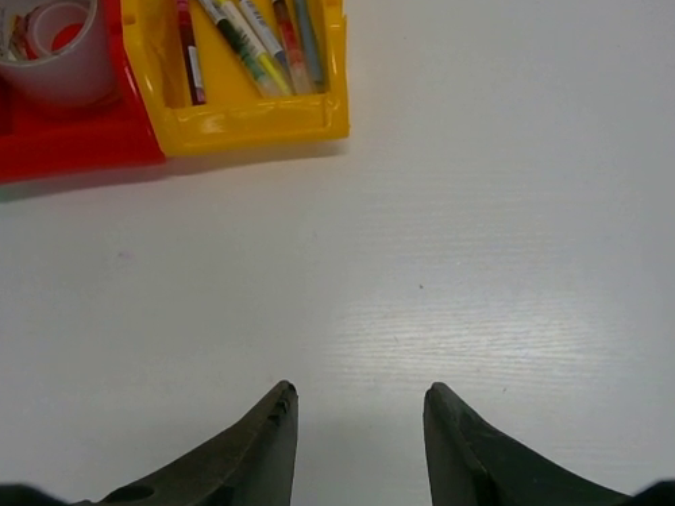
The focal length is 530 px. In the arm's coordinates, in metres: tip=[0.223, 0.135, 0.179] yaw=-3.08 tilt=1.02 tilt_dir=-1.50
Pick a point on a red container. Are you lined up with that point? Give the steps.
Red container: at (4, 141)
Going straight down, the gripper lands at: (369, 403)
Gap right in the picture ≈ -0.211 m
Gap up in the picture ≈ 0.153 m
Picture right, in the arm's axes = (cos(yaw), sin(yaw)) = (cos(-3.08), sin(-3.08)) = (-0.998, -0.062)
Picture up, in the arm's axes = (-sin(yaw), cos(yaw)) = (0.062, -0.998)
Move = gap right · picture right + gap up · picture up = -0.211 · (-0.998, -0.062) + 0.153 · (0.062, -0.998) = (0.220, -0.140) m
New position = tip + move = (0.223, 0.135) + (0.220, -0.140) = (0.443, -0.005) m
Length of the move = √(0.220² + (-0.140)²) = 0.261 m
Lined up (within 0.02 m)? 0.261 ≥ 0.02, so no
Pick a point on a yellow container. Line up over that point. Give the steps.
Yellow container: at (235, 119)
Going straight down, the gripper lands at: (369, 403)
Gap right in the picture ≈ -0.078 m
Gap up in the picture ≈ 0.170 m
Picture right, in the arm's axes = (cos(yaw), sin(yaw)) = (cos(-3.08), sin(-3.08)) = (-0.998, -0.062)
Picture up, in the arm's axes = (-sin(yaw), cos(yaw)) = (0.062, -0.998)
Move = gap right · picture right + gap up · picture up = -0.078 · (-0.998, -0.062) + 0.170 · (0.062, -0.998) = (0.088, -0.165) m
New position = tip + move = (0.223, 0.135) + (0.088, -0.165) = (0.311, -0.030) m
Length of the move = √(0.088² + (-0.165)²) = 0.187 m
Lined up to begin with (within 0.02 m)? 0.187 ≥ 0.02, so no
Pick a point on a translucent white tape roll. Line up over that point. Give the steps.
Translucent white tape roll: at (41, 35)
Going straight down, the gripper lands at: (369, 403)
Gap right in the picture ≈ -0.215 m
Gap up in the picture ≈ 0.245 m
Picture right, in the arm's axes = (cos(yaw), sin(yaw)) = (cos(-3.08), sin(-3.08)) = (-0.998, -0.062)
Picture up, in the arm's axes = (-sin(yaw), cos(yaw)) = (0.062, -0.998)
Move = gap right · picture right + gap up · picture up = -0.215 · (-0.998, -0.062) + 0.245 · (0.062, -0.998) = (0.230, -0.231) m
New position = tip + move = (0.223, 0.135) + (0.230, -0.231) = (0.453, -0.096) m
Length of the move = √(0.230² + (-0.231)²) = 0.326 m
Lined up to begin with (within 0.02 m)? 0.326 ≥ 0.02, so no
